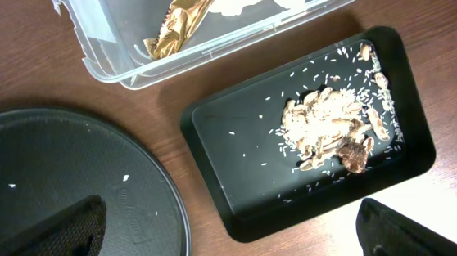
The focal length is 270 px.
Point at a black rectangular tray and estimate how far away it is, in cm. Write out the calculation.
Position in the image: (252, 187)
Edge pixels: (205, 180), (417, 92)
Span in the image = sqrt((417 - 205)^2 + (180 - 92)^2) = 230 px
Physical span ≈ 27.4 cm
Distance from the camera = focal length * physical span / span in the image = 270 * 27.4 / 230 = 32.2 cm
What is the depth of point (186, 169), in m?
0.352
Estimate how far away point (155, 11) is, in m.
0.323
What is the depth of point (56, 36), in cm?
33.1
